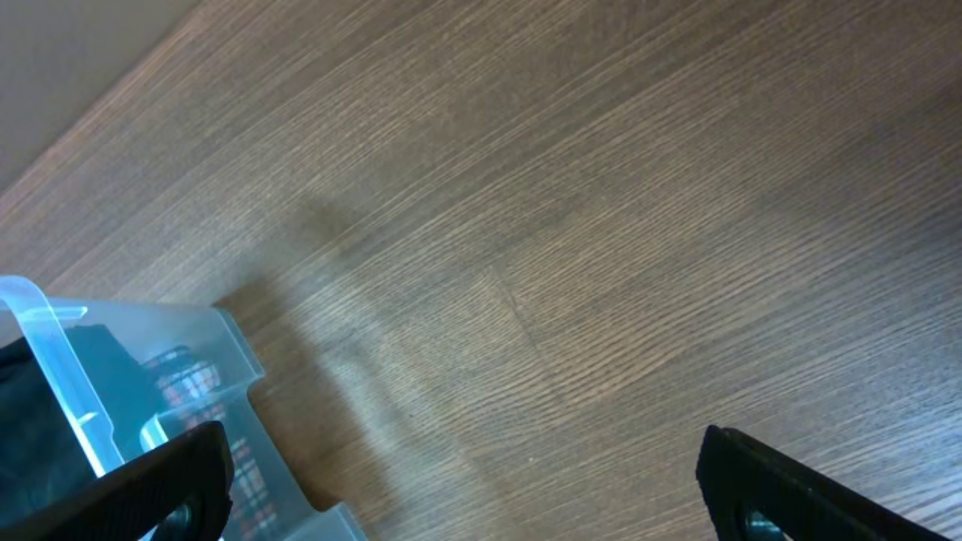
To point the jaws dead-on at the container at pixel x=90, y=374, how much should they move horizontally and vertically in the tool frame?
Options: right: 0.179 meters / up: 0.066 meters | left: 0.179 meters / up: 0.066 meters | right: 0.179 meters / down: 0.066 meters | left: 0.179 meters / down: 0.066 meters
left: 0.179 meters / down: 0.066 meters
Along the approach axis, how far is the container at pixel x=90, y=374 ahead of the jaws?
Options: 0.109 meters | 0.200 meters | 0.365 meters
0.109 meters
